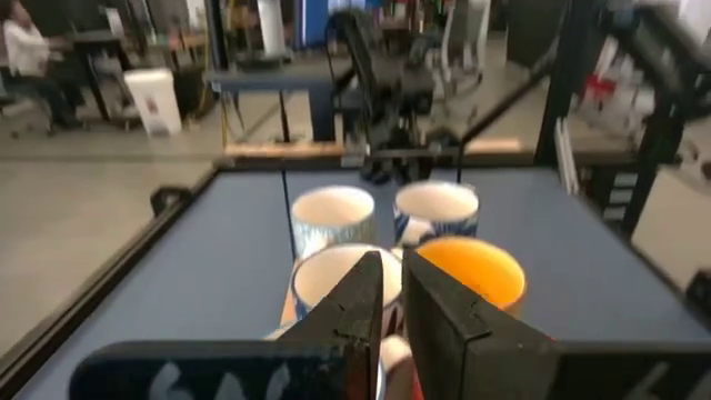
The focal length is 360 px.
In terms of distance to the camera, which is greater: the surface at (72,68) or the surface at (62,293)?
The surface at (72,68).
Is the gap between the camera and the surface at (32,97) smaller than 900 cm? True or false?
True.
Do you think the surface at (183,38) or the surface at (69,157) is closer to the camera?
The surface at (69,157).
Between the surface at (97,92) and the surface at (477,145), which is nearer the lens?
The surface at (477,145).
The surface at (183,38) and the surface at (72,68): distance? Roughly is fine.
128 cm.
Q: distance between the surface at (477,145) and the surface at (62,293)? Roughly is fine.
210 cm.
